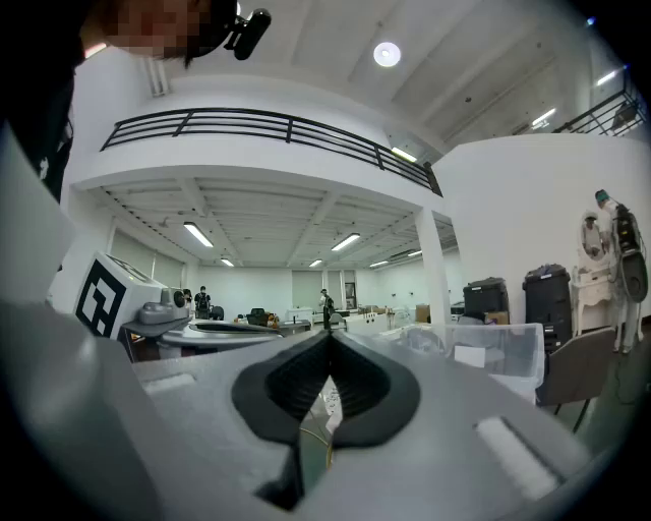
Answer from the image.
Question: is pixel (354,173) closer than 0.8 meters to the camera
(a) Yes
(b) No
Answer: b

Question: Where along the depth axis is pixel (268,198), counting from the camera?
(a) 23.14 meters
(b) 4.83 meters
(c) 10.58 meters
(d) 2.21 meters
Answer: d

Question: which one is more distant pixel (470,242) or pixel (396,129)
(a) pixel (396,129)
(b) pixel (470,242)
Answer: a

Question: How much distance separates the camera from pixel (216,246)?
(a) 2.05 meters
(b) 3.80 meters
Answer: b

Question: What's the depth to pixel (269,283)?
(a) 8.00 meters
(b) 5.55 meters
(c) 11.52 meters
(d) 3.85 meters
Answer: b

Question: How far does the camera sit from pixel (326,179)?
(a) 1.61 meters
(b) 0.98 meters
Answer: a

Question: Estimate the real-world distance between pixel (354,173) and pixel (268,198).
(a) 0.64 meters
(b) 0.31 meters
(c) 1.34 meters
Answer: c

